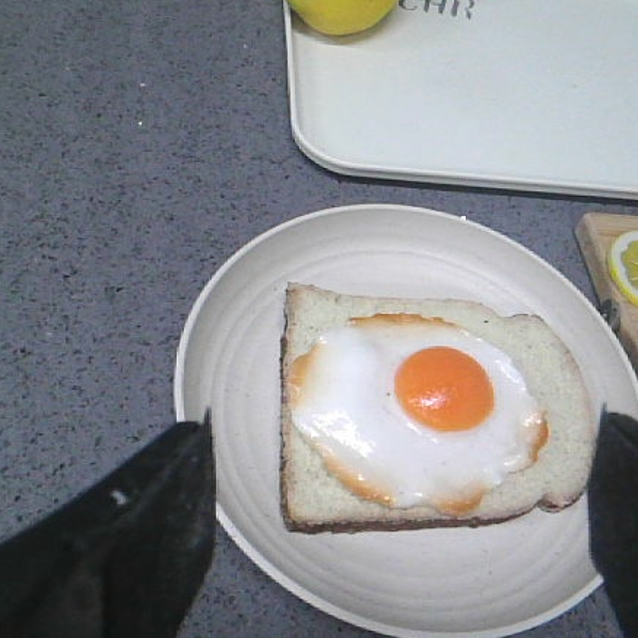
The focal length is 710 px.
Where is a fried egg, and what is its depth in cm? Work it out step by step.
Location: (421, 402)
Edges: (349, 323), (482, 495)
Size in pixels = √((482 - 349)² + (495 - 323)²) = 217 px
Actual size ≈ 8.9 cm
Distance from the camera = focal length · actual size / size in pixels = 710 · 8.9 / 217 = 29.1 cm
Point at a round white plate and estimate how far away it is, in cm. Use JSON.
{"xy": [246, 358], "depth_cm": 30.8}
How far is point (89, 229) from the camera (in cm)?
33.4
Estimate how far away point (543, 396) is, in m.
0.318
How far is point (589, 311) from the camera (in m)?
0.343
